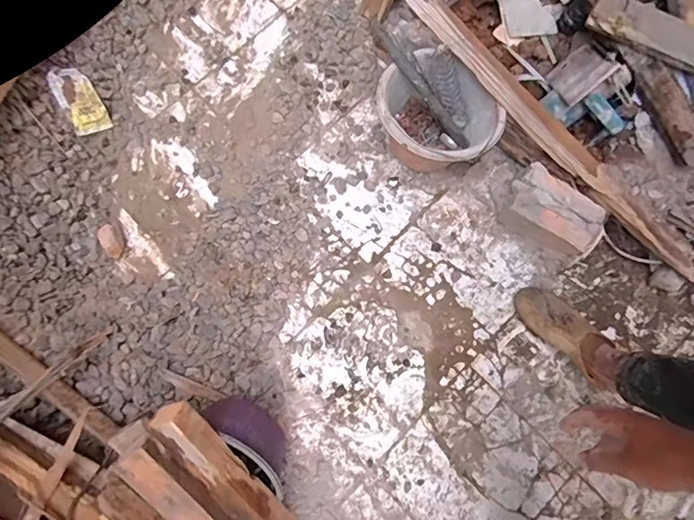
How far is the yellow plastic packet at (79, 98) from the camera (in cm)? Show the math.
Edges: (60, 69), (97, 132)
Real span ≈ 16.5 cm
Apparent span = √((97 − 60)² + (132 − 69)²) = 73 px
Focal length ≈ 450 px
Depth = focal length × real span / apparent span = 450 × 16.5 / 73 = 101.7 cm
